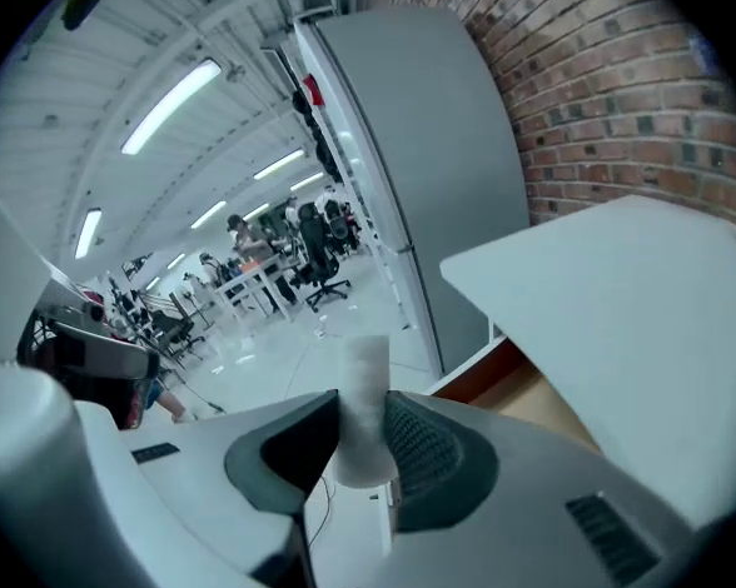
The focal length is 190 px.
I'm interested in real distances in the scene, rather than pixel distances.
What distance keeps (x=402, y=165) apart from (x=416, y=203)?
12.3 cm

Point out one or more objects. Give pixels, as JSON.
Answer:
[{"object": "small white cylinder", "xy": [362, 395]}]

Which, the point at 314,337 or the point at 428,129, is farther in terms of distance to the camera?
the point at 314,337

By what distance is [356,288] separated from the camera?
8.245ft

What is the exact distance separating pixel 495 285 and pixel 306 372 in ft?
5.039

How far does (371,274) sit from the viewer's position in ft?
8.982

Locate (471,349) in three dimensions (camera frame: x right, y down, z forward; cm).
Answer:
(51.0, 27.2, 84.5)

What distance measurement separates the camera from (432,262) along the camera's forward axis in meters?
0.644

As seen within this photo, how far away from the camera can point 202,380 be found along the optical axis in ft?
5.903

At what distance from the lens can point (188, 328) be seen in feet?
9.723

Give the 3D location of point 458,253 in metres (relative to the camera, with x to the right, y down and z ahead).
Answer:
(0.328, -0.148, 0.640)

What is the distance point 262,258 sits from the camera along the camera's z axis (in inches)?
95.25

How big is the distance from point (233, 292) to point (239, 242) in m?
0.732

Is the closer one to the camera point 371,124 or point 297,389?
point 371,124

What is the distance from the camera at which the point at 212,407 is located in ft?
4.375

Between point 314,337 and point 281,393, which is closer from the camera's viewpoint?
point 281,393

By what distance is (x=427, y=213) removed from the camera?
0.572 m

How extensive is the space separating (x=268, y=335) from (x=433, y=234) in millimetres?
2336
